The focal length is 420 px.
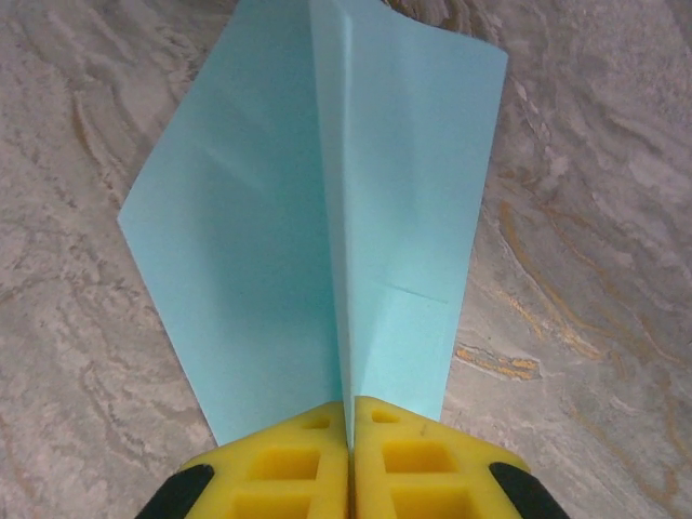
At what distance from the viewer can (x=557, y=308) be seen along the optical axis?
123 mm

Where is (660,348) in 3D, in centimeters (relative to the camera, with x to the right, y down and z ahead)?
(9.2, 2.6, 12.2)

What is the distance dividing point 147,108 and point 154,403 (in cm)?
8.8

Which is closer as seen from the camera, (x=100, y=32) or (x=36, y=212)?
(x=36, y=212)

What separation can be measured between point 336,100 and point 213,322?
0.258 ft

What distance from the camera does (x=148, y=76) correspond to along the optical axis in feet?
0.44

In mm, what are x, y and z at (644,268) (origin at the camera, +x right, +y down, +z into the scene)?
(93, 3, 131)

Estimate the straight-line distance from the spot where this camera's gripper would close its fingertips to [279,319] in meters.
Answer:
0.03

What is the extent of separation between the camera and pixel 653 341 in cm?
12.3

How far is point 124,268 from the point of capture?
112mm

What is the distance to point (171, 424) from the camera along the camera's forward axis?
100 millimetres

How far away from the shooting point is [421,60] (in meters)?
0.14

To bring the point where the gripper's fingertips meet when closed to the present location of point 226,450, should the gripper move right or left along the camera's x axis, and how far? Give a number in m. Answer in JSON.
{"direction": "left", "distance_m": 0.021}

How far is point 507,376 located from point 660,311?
55 millimetres

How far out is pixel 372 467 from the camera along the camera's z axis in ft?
0.21

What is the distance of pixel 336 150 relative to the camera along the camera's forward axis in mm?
128

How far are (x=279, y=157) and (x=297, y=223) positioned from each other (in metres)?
0.02

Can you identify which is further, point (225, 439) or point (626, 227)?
point (626, 227)

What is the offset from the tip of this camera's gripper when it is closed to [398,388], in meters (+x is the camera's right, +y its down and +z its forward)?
(0.012, -0.002, 0.015)

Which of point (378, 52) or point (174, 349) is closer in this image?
point (174, 349)

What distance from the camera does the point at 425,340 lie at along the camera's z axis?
11.3cm

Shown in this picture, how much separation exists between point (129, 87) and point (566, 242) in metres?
0.14

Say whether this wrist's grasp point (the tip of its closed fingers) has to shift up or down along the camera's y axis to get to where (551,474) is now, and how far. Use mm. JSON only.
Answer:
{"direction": "down", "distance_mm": 19}

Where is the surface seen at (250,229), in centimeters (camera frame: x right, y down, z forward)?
(-2.7, -0.8, 11.8)

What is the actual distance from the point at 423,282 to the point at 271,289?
0.137 ft
